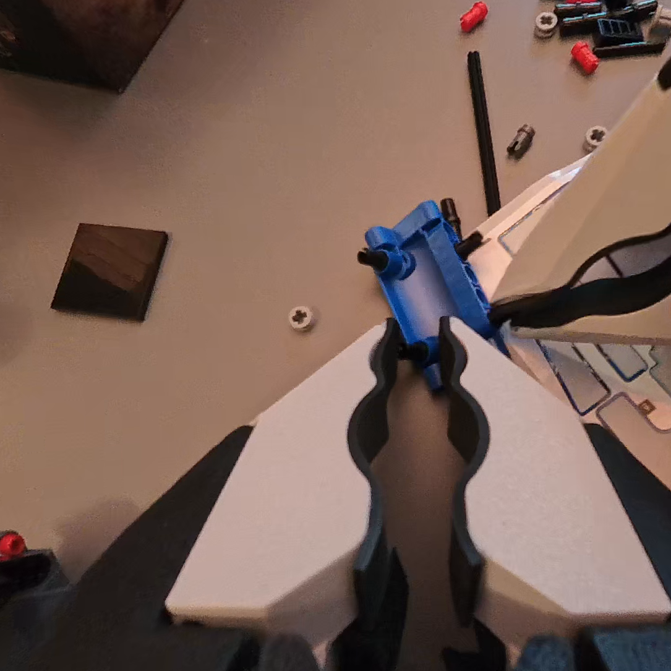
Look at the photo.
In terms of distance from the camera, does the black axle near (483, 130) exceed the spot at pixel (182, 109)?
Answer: no
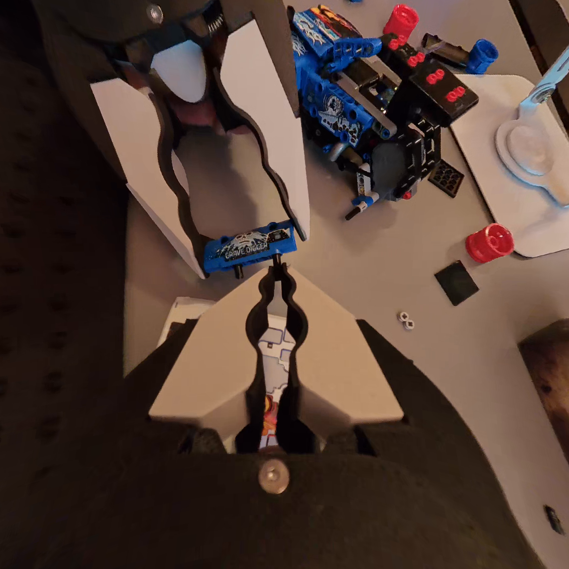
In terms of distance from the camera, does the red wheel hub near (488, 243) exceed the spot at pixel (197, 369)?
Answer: yes
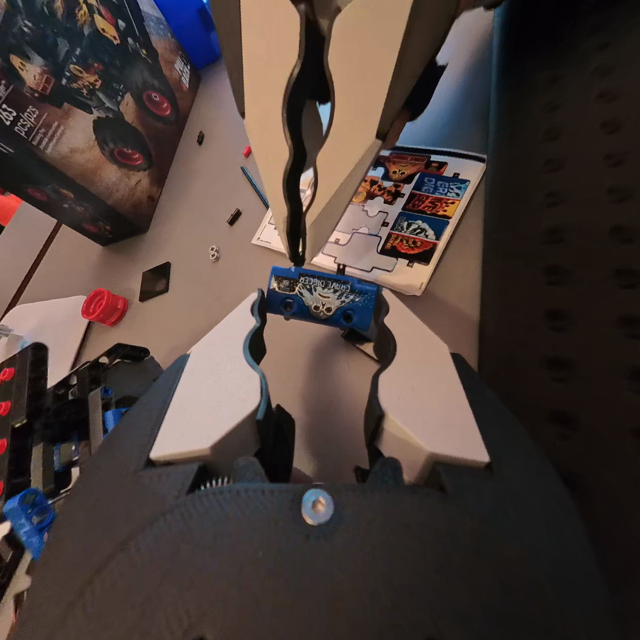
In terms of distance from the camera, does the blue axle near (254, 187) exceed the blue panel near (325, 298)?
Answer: yes
